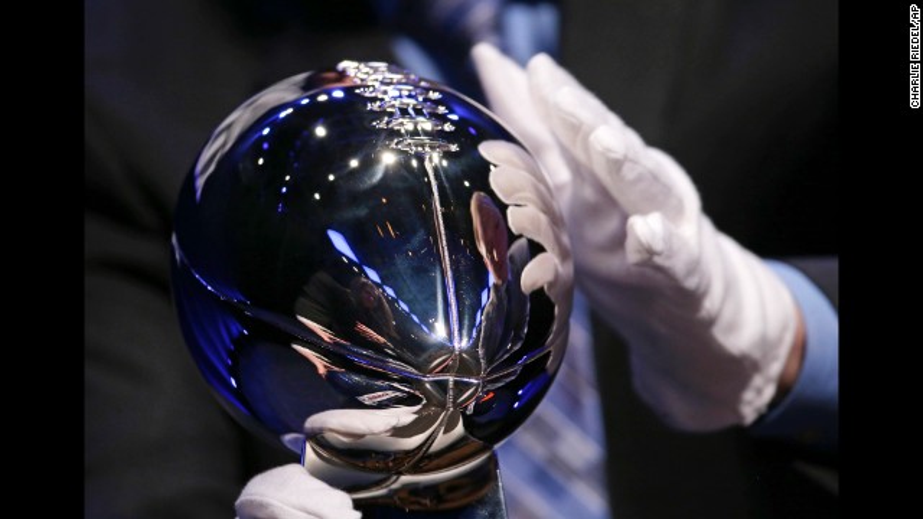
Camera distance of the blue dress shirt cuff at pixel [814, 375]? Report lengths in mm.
772 mm
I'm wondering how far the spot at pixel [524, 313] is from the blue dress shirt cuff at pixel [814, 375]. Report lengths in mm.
258 mm
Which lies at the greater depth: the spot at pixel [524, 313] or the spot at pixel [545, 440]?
The spot at pixel [545, 440]
